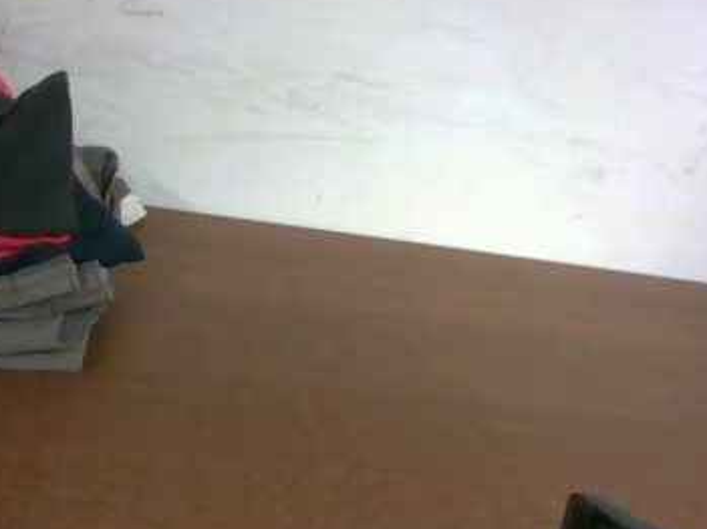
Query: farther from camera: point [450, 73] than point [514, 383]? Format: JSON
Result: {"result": true}
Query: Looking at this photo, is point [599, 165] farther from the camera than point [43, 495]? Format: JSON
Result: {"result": true}
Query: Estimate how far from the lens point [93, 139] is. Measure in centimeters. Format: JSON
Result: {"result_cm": 57.2}
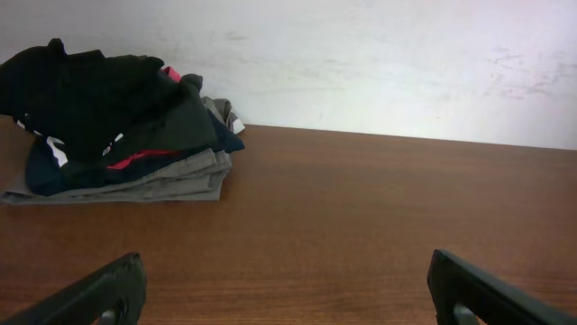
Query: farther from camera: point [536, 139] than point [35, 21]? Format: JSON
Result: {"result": true}
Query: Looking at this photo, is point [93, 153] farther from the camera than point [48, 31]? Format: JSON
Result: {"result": false}
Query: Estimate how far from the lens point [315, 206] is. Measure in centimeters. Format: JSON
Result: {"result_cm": 40.7}
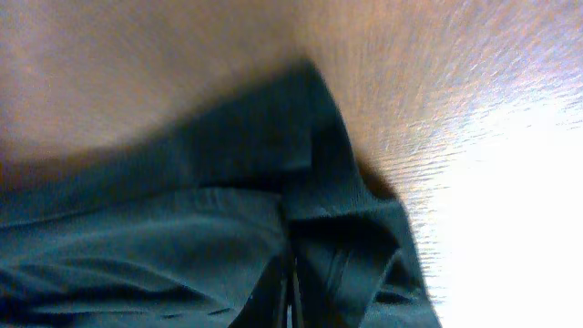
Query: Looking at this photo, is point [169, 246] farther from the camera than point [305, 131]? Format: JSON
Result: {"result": true}
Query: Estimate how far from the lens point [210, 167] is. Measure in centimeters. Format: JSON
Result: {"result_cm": 14.3}
